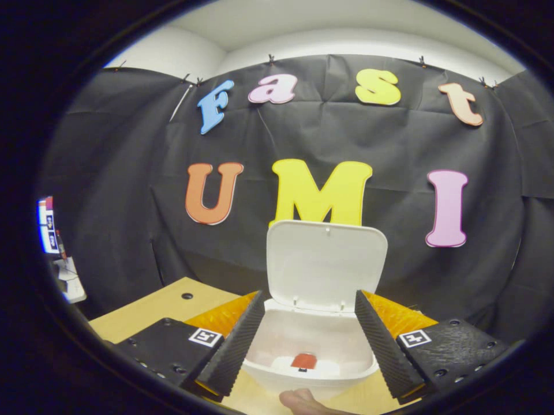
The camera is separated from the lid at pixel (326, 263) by 27.4 cm.
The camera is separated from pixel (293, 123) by 65.4 cm.
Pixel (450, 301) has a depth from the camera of 39.2 cm.
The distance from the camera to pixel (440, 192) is 42.5 cm.
